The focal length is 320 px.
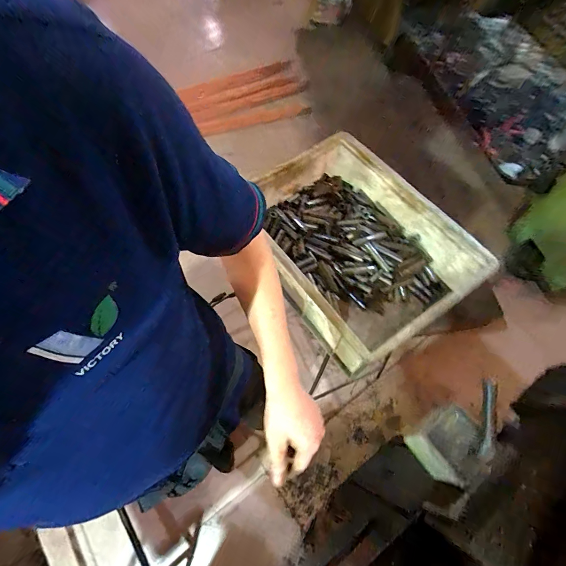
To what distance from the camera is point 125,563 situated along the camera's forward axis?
1.048 metres

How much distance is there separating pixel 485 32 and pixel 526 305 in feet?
4.816

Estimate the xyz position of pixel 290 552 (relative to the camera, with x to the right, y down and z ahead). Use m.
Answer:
(0.024, 0.891, 1.056)

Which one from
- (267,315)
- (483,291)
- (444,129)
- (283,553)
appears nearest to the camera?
(267,315)

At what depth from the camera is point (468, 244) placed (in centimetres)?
64.1

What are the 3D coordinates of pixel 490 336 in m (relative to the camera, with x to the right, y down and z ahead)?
(1.146, 0.297, 1.760)

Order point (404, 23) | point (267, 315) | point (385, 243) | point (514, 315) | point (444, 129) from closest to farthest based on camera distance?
1. point (267, 315)
2. point (385, 243)
3. point (514, 315)
4. point (444, 129)
5. point (404, 23)

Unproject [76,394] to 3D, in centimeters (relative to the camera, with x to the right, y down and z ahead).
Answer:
(-13.1, 7.1, 20.2)

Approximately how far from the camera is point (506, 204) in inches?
62.46

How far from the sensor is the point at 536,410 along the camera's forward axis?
1.621ft

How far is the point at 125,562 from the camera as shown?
1050mm

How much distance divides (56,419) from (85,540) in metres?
1.282

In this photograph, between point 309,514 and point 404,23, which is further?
point 404,23

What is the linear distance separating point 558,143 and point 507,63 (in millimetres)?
519

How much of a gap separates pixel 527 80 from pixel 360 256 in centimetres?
182.7

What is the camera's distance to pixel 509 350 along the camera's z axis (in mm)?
1707

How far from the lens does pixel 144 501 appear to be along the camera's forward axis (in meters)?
0.447

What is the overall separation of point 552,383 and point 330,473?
87.4cm

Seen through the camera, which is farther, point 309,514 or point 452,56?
point 452,56

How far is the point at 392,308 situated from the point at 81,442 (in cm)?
65.5

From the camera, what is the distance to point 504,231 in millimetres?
1642

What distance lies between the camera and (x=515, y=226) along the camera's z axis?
1562 mm
